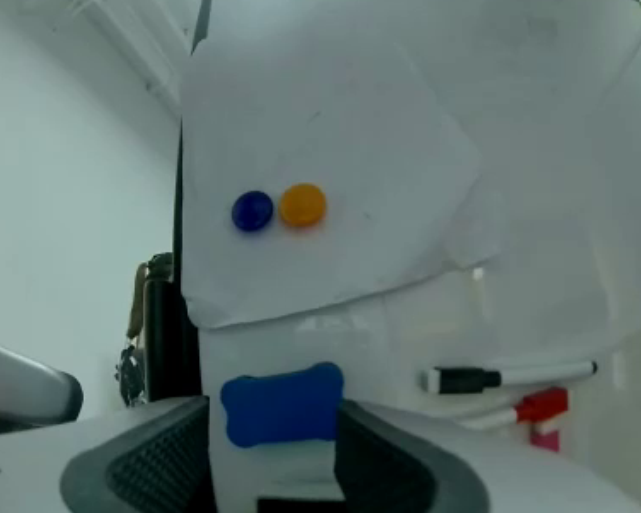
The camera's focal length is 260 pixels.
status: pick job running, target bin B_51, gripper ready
- What's the depth to the blue bone-shaped eraser near x=280, y=406 (centimetres)?
- That's 12.4 cm.
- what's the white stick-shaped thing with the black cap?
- a marker
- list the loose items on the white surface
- two round magnets, blue eraser, two markers, white paper, small pink item
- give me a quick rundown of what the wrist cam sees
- The gripper is over a glossy white surface with a sheet of white paper on it, and a blue and an orange disc sit on the paper. A blue bone-shaped eraser is near the gripper fingers, with black and red capped markers off to the right. A pale wall or floor area and some dark items are visible on the left.
- Compute the depth of the whiteboard near x=437, y=145 in camera coordinates. I need it in centimetres.
- That's 17.1 cm.
- From the camera, how far is the black marker near x=488, y=380 (centimetres)?
- About 12.1 cm from the camera.
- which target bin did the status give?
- B_51
